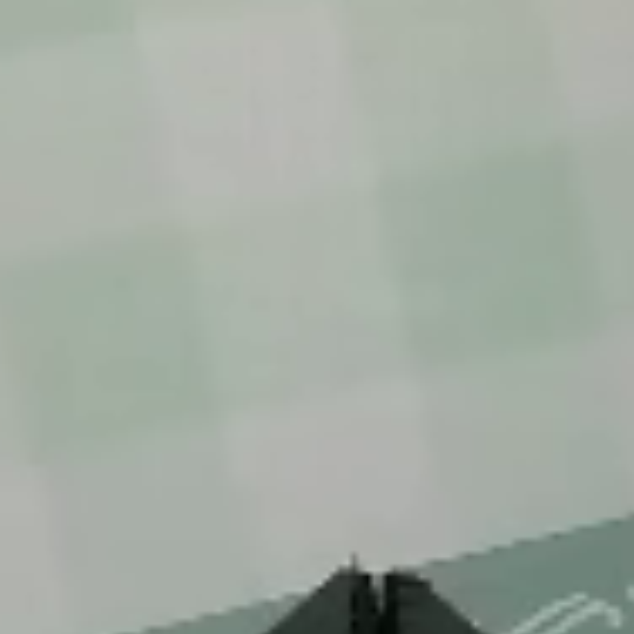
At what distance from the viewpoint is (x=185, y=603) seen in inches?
12.95

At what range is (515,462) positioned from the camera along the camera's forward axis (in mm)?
324

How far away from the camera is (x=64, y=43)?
31.0 centimetres

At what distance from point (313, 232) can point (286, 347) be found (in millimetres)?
23

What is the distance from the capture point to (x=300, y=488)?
0.325 metres

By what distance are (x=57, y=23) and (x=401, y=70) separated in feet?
0.214

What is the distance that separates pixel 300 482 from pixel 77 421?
0.046 meters

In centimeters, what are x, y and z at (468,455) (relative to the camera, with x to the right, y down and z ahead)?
(3.0, 2.8, 32.4)

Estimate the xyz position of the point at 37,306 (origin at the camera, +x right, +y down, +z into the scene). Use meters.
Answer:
(-0.054, -0.002, 0.320)

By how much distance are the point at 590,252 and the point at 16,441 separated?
0.119 metres

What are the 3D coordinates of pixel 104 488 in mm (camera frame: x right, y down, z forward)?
(-42, 34, 325)

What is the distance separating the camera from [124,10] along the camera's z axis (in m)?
0.309

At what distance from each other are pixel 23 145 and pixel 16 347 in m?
0.039

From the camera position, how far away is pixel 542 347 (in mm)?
321

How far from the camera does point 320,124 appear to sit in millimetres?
313

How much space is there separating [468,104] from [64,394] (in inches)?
3.84

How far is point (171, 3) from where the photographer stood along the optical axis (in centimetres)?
30.9

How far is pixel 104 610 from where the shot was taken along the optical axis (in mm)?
329
